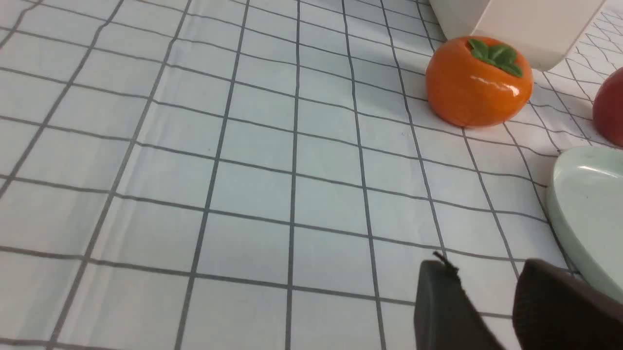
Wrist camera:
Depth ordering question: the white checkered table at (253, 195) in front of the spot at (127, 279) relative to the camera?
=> no
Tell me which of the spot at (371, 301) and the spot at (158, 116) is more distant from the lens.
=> the spot at (158, 116)
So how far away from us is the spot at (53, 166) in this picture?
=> around 21.8 centimetres
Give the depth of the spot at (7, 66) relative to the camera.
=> around 25.7 centimetres
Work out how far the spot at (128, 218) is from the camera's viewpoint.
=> around 20.8 centimetres
